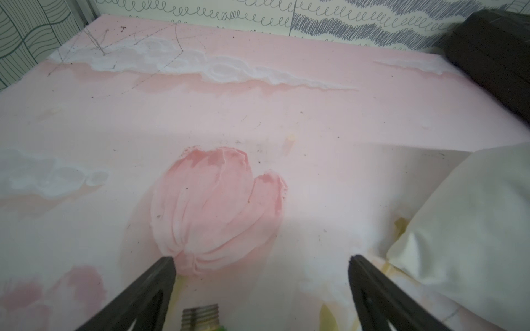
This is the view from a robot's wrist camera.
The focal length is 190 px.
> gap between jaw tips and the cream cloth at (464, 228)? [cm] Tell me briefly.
The gap is 13.4 cm.
